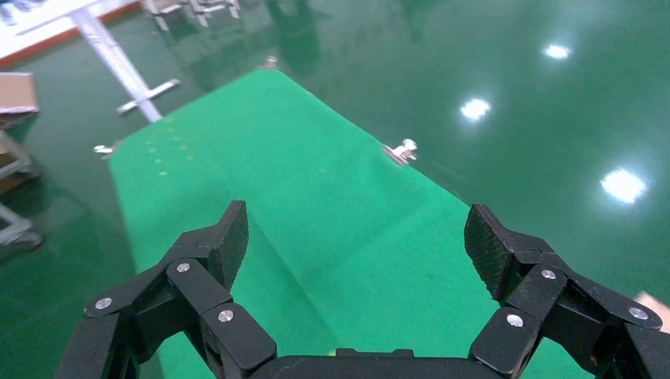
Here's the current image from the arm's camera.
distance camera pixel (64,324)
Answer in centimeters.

149.9

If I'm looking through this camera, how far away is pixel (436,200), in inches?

27.0

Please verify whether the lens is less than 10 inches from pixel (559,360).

no

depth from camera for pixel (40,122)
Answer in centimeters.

280.5

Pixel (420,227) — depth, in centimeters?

65.7

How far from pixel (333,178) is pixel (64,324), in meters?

1.512

